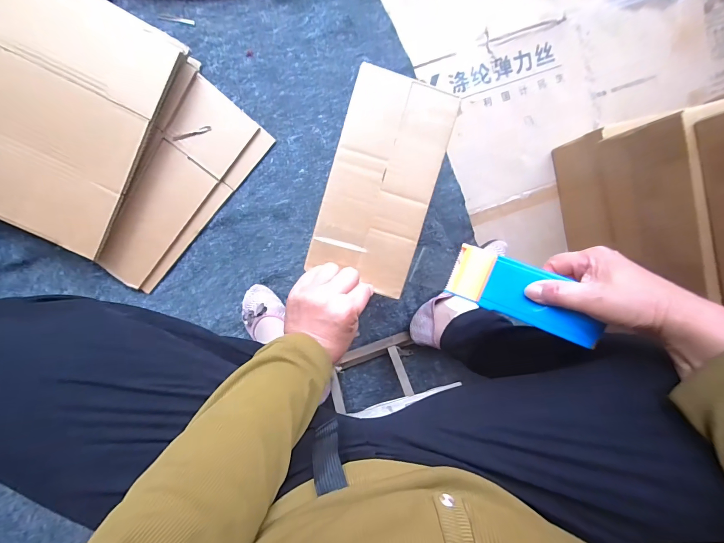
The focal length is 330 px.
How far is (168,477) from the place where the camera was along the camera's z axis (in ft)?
0.756

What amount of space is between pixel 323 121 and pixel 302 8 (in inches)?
8.09

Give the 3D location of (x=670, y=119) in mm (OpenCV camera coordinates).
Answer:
(396, -195, 424)

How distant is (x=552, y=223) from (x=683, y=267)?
9.65 inches

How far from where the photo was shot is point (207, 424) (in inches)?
10.69

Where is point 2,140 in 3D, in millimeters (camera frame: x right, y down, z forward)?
(-579, -211, 533)

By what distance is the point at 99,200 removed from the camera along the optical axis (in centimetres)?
56.4

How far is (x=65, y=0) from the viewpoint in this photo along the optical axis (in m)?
0.518

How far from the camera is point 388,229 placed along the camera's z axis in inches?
16.52

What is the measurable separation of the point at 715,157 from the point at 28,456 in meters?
0.769

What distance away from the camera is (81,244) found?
0.565 metres

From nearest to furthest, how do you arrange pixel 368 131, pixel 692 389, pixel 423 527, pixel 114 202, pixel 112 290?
pixel 423 527, pixel 692 389, pixel 368 131, pixel 114 202, pixel 112 290

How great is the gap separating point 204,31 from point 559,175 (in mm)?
725

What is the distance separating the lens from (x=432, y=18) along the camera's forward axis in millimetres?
635

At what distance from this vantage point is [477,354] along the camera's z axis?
51.7 centimetres

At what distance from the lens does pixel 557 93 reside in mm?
661

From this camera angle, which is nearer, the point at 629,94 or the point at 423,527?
the point at 423,527

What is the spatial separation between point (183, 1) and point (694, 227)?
0.884 metres

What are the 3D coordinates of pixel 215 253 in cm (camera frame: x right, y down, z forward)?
(-28.7, -3.6, 64.7)

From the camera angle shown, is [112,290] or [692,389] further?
[112,290]

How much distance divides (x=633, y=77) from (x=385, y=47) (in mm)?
522

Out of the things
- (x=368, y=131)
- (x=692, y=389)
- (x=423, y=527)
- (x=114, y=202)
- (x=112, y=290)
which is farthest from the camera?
(x=112, y=290)

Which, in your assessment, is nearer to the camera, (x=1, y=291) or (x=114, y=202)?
(x=114, y=202)
